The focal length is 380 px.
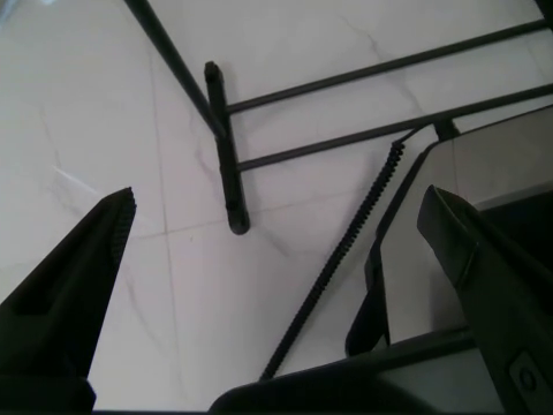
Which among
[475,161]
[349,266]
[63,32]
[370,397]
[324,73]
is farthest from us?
[63,32]

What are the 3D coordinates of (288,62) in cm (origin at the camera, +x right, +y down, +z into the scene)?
(2.7, -33.0, 85.8)

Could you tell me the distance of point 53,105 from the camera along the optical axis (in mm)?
921

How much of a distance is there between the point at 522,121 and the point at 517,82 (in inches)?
13.76

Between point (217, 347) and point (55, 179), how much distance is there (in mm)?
556

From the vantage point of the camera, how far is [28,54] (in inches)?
38.45

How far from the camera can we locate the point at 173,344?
0.727 m

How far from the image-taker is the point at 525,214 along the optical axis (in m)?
0.467

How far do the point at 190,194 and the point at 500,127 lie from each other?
565 millimetres

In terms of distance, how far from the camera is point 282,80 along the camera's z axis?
84.8 cm

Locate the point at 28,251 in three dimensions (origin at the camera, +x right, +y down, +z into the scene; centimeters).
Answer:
(-57.3, 10.3, 81.8)

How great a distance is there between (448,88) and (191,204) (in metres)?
0.581

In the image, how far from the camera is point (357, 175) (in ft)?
2.501

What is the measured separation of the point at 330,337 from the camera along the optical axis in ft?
2.276

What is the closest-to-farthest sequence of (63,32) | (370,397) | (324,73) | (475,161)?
(370,397)
(475,161)
(324,73)
(63,32)

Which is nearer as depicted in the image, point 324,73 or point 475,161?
point 475,161

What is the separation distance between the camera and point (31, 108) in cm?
92.8

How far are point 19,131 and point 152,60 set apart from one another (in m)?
0.395

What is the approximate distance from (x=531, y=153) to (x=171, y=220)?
62.8 cm

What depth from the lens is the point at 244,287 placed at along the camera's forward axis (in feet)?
2.414

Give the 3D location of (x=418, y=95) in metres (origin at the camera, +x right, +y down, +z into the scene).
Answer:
(0.290, -0.231, 0.790)

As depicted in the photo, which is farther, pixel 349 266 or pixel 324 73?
pixel 324 73

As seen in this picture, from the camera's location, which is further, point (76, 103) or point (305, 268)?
point (76, 103)
